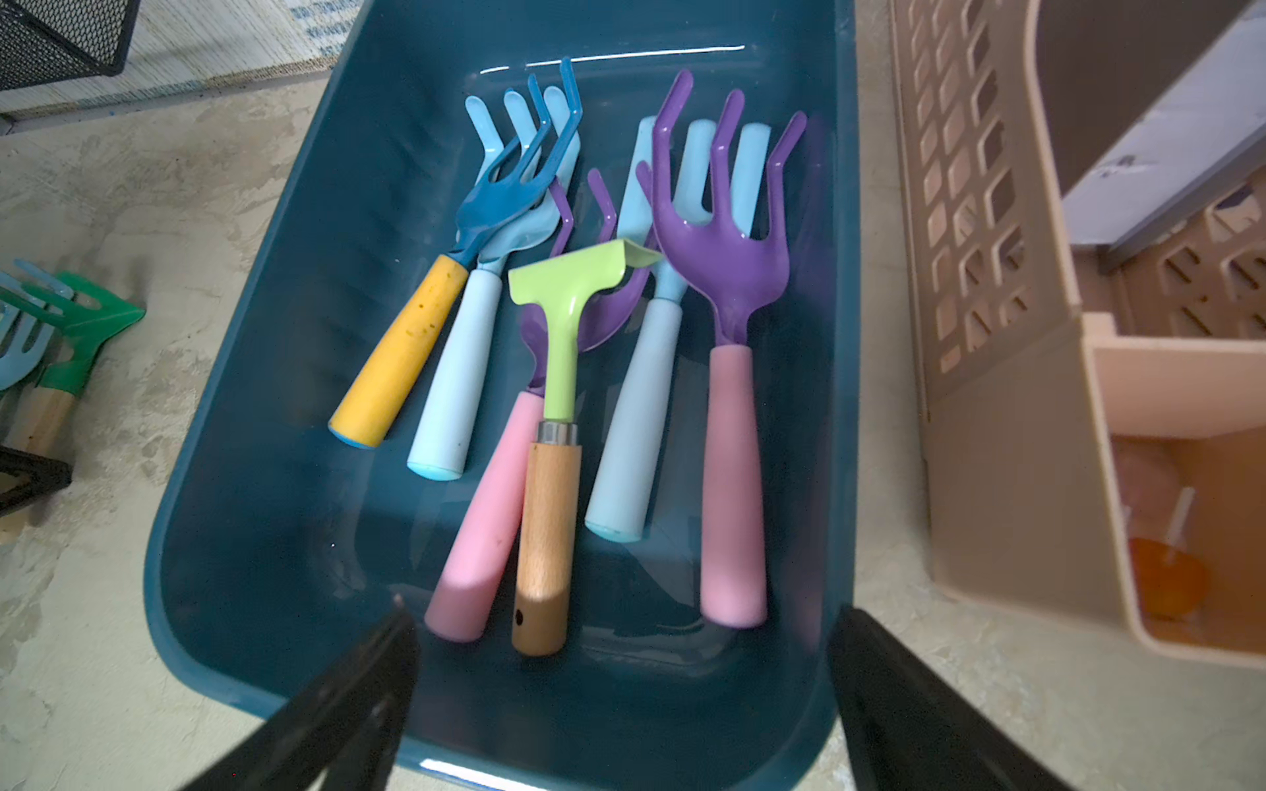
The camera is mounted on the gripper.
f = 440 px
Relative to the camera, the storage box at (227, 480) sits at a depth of 7.4 in.
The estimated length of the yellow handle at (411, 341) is 4.0 in.
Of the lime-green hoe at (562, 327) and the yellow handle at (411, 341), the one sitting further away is the yellow handle.
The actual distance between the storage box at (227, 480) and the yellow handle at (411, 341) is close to 3.7 in.
